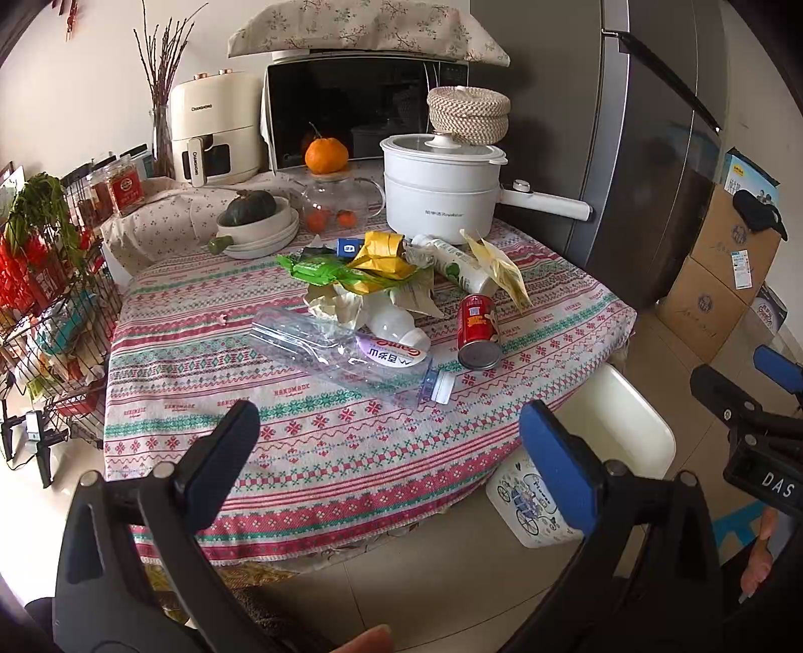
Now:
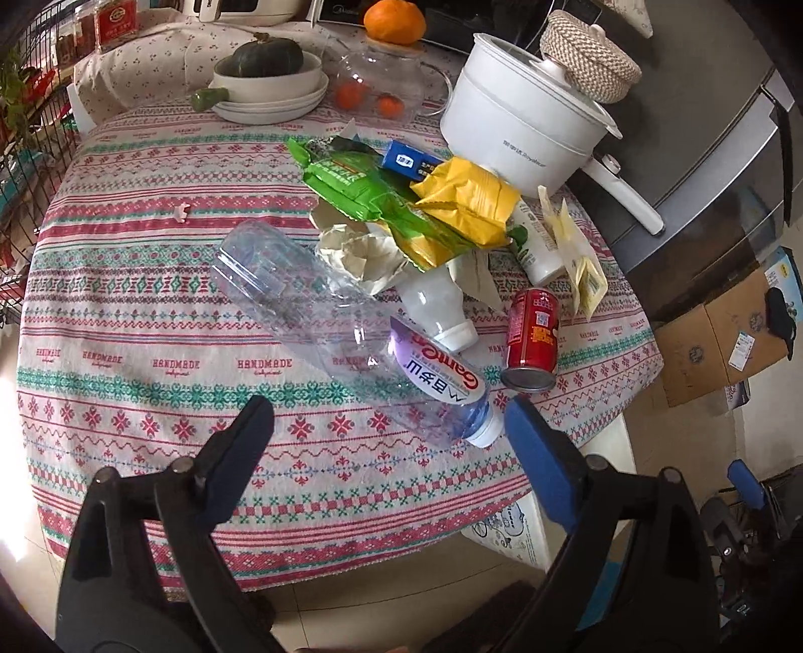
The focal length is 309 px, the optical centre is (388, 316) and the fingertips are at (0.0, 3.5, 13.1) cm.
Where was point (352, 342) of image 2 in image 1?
[347, 366]
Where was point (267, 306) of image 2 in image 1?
[289, 358]
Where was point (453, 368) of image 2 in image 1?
[400, 347]
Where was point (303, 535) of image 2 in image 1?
[328, 490]
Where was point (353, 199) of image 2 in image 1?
[319, 276]
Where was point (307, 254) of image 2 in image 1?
[309, 323]
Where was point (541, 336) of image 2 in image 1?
[475, 321]
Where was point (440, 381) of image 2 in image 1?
[392, 355]
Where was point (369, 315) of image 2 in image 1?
[353, 346]
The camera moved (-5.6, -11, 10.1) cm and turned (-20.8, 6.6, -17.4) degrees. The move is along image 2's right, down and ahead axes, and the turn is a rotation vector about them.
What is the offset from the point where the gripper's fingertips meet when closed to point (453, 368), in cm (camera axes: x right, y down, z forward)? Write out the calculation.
In image 1: (400, 347)
Lens distortion: small
Without the rotation = (400, 347) rotated by (20.8, -6.6, 17.4) degrees = (372, 231)
Disparity in y = 231 - 368 = -137 px
Pixels from centre = 231 - 316 = -85 px
Depth = (focal length * move down - pixels from centre * move ahead) / disparity = (309 * (-11) - (-85) * 10.1) / (-137) = (-3399 - (-858.5)) / (-137) = -2540.5 / (-137) = 18.5 cm
Right of the camera = (x - centre x) * depth / focal length = (453 - 388) * 18.5 / 309 = 3.9 cm
Down from the camera = (y - centre y) * depth / focal length = (368 - 316) * 18.5 / 309 = 3.1 cm
Offset = (right, down, depth) - fingertips = (3.9, 3.1, 18.5) - (0.0, 3.5, 13.1) = (3.9, -0.4, 5.4) cm
Is that point where the fingertips would close? no
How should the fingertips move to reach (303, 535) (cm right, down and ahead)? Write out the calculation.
In image 1: (328, 490)
Lens distortion: too large to triangulate
Depth: about 16.2 cm
Right of the camera: about -5.6 cm
Down from the camera: about 14.6 cm
Offset = (right, down, depth) - fingertips = (-5.6, 14.6, 16.2) - (0.0, 3.5, 13.1) = (-5.6, 11.1, 3.1) cm
Is that point where the fingertips would close? no
